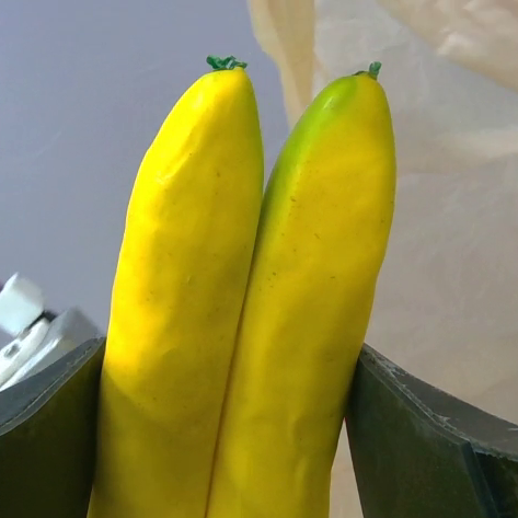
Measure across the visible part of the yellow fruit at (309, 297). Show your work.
Physical size ≈ 2.9 cm
Edges: (249, 286), (371, 309)
Size in pixels = √((371 − 249)² + (309 − 286)²) = 124 px
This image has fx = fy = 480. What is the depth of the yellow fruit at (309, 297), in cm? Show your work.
Distance from the camera = focal length × physical size ÷ size in pixels = 480 × 2.9 ÷ 124 = 11.2 cm
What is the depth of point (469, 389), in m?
0.365
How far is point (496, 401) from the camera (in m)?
0.349
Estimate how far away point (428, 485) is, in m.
0.082
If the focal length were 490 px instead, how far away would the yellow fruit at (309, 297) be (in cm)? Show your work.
Distance from the camera = focal length × physical size ÷ size in pixels = 490 × 2.9 ÷ 124 = 11.5 cm
